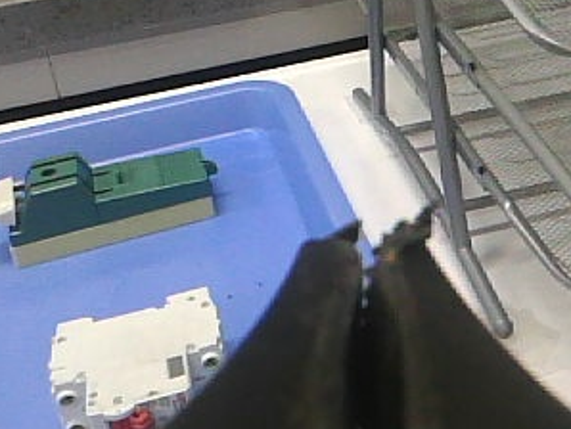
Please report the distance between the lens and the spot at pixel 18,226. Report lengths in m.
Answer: 0.561 metres
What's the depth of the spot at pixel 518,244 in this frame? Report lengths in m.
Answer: 0.525 metres
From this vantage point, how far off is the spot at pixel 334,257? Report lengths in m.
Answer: 0.115 metres
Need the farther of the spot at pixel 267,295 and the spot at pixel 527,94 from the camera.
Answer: The spot at pixel 527,94
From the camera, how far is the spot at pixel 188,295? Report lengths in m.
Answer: 0.468 metres
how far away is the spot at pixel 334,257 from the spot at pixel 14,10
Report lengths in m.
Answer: 0.632 metres
